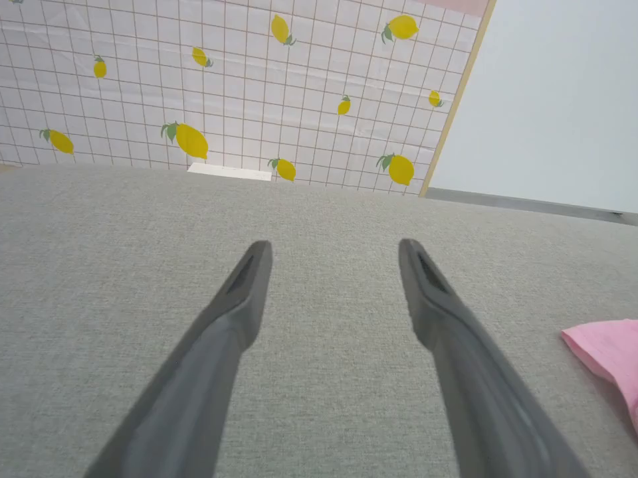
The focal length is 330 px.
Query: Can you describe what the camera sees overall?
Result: Two dark gripper fingers reach over a mostly empty grey surface, with a piece of pink material at the right edge. Behind the surface is a white backdrop with a grid and yellow lemons, and a plain pale panel stands to the right of it.
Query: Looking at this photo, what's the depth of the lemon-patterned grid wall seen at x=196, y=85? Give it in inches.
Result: 30.1
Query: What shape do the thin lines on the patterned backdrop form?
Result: Small squares
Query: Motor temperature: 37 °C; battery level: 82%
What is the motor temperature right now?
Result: 37 °C
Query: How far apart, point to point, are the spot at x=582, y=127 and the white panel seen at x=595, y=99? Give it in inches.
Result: 3.8
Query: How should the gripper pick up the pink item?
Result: Pinch a loose edge gently and lift it slowly, since it looks soft and thin.
